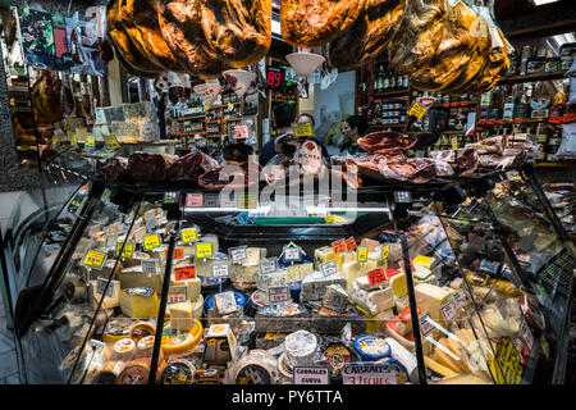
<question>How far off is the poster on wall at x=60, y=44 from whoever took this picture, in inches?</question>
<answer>89</answer>
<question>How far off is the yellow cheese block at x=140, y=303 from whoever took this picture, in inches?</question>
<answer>63</answer>
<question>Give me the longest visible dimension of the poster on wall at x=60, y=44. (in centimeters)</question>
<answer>61</answer>
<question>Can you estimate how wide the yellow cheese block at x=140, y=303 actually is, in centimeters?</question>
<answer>18</answer>
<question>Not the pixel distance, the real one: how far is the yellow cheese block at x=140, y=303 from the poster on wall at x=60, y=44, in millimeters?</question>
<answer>1783</answer>
